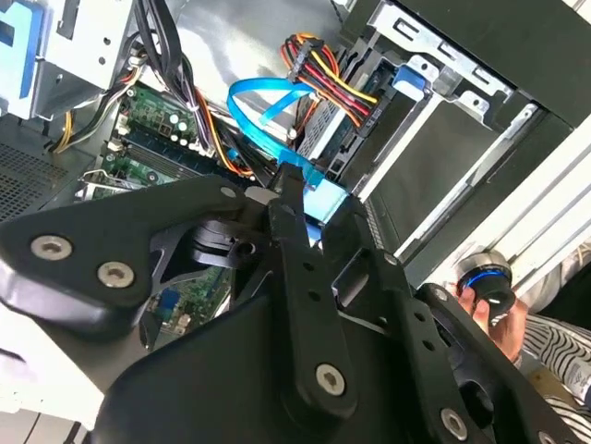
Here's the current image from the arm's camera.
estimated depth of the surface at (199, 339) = 67 mm
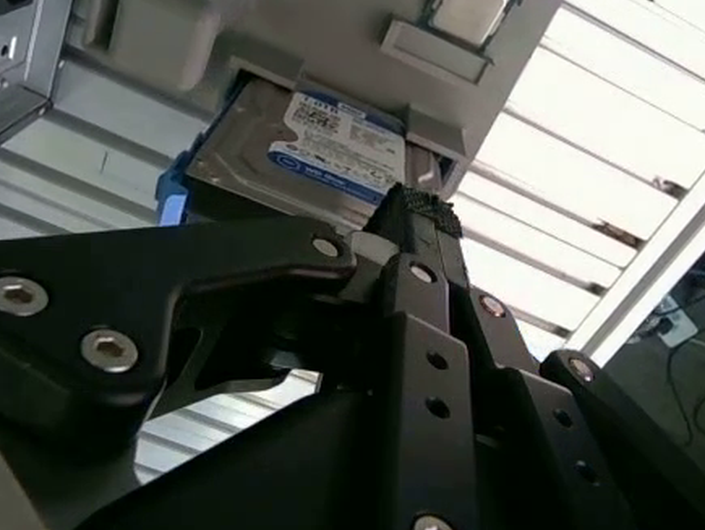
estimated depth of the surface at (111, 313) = 77 mm
